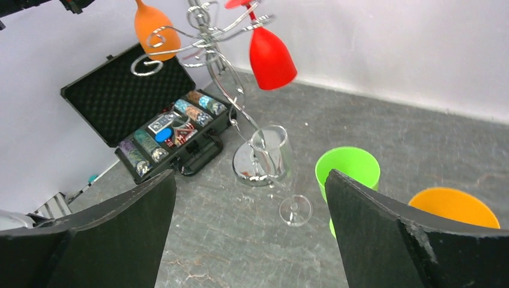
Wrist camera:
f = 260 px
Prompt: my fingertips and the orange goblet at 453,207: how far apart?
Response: About 274 mm.

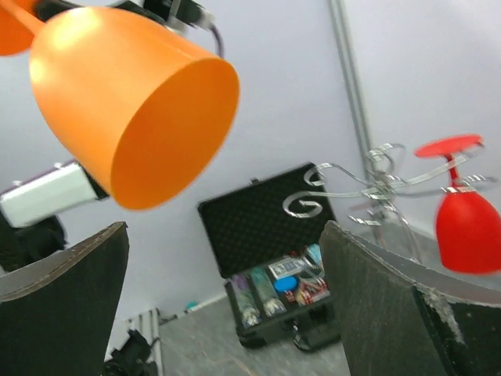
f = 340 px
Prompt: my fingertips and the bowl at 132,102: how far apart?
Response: About 64 mm.

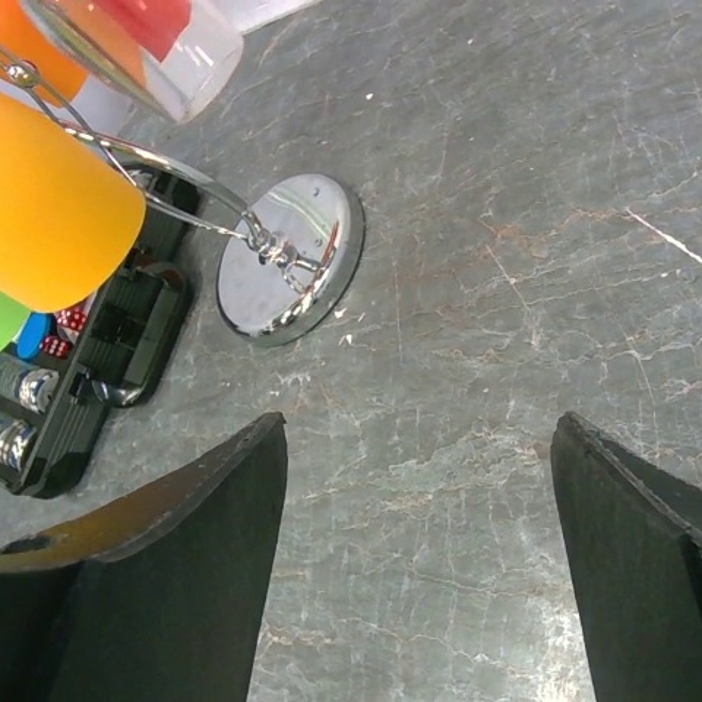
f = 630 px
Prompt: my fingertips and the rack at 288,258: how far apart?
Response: About 355 mm.

